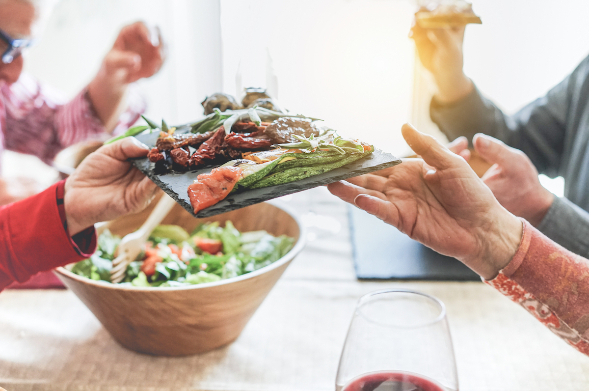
For a two-finger grasp, how wide is the wooden salad bowl, in cm? Leave out the unit.
23.4
Tell me the distance from the viewpoint to the grilled vegetable platter. I need it in cm. Leave out the unit.
55.1
Okay, and how long is the green salad, in cm? Leave out the unit.
28.1
Depth estimate for the wooden salad bowl, please. I need it in cm. Leave out the unit.
61.8
Could you check which is nearer to the camera, the black slate serving plate near 255,194 or the green salad?
black slate serving plate
